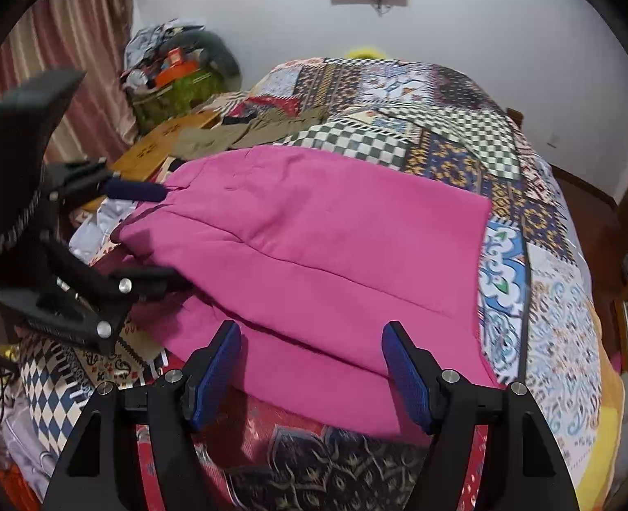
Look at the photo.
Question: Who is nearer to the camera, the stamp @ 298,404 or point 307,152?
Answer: I can't see the stamp here.

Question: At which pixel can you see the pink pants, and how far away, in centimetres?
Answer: 326,246, 16.5 cm

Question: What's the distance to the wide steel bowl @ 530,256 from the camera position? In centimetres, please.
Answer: I don't see the wide steel bowl anywhere in the frame.

